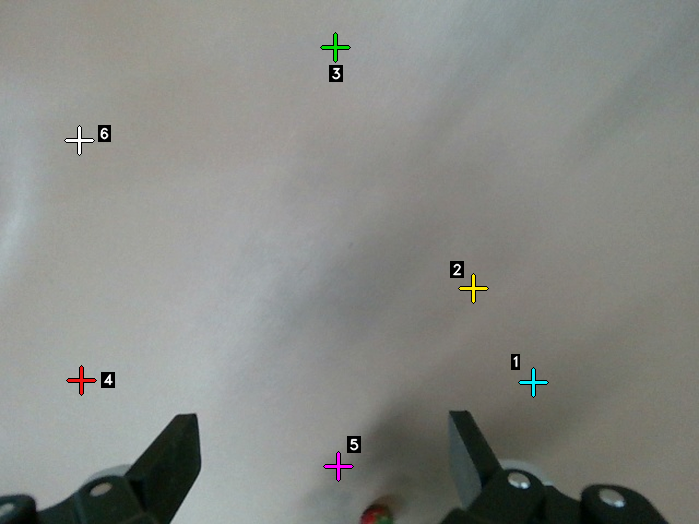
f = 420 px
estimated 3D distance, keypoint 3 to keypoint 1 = 28.1 cm
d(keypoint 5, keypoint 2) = 22.2 cm
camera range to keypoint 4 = 40.0 cm
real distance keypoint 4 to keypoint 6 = 23.0 cm
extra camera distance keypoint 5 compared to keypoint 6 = 9.1 cm
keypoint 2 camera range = 30.6 cm
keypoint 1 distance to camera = 32.9 cm
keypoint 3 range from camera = 25.7 cm
